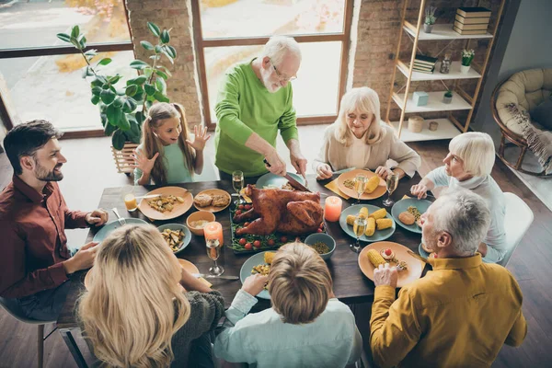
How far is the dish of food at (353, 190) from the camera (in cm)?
257.6
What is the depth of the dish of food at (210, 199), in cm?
242.8
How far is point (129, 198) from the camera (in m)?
2.385
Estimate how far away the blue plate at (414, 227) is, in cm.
241.4
